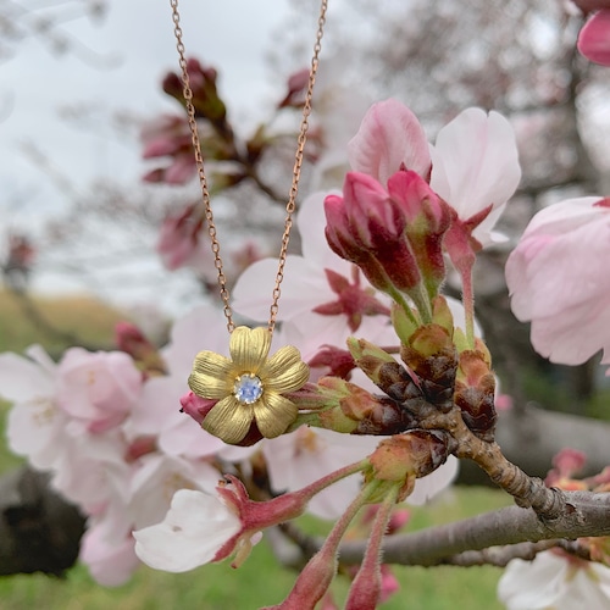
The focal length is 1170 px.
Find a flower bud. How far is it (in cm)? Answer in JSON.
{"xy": [422, 225], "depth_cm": 12.2}
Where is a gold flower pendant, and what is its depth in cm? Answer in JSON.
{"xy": [249, 386], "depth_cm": 12.6}
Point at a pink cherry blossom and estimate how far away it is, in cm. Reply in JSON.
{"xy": [447, 162], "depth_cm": 13.8}
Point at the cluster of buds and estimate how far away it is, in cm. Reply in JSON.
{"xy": [392, 233], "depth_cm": 12.0}
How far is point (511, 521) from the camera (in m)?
0.135
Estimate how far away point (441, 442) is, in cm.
12.4
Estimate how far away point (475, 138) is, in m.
0.138
